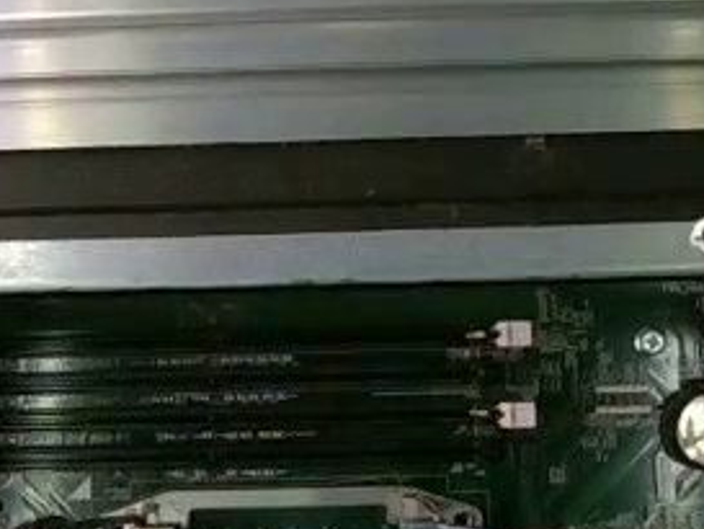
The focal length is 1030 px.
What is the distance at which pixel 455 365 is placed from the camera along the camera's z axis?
0.908 feet

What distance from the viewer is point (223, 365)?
0.906ft

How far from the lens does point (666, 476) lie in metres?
0.281

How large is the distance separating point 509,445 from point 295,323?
6.6 centimetres

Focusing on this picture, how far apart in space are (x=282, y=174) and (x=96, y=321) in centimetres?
16.0

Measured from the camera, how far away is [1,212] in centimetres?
13.0

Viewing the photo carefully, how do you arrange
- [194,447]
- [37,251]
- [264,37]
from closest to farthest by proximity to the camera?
[37,251] → [194,447] → [264,37]

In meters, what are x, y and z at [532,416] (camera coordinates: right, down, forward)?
(0.045, 0.038, 0.263)

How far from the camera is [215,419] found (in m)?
0.275

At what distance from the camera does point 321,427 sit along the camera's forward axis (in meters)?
0.276

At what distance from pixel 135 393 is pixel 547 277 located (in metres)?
0.166

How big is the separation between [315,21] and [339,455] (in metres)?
0.132

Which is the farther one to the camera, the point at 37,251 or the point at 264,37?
the point at 264,37

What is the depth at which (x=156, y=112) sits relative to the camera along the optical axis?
1.016ft

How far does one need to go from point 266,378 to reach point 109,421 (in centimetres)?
4.4

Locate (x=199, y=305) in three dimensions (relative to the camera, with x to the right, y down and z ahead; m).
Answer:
(-0.042, 0.011, 0.278)

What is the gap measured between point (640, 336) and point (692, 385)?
0.72 inches

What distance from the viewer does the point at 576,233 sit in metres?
0.134

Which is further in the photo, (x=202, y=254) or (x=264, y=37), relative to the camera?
(x=264, y=37)

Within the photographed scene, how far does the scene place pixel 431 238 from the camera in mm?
133

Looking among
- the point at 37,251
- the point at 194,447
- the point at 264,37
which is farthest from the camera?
the point at 264,37

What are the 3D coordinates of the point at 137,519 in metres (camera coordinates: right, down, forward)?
(-0.057, 0.068, 0.271)

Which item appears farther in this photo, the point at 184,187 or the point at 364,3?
the point at 364,3
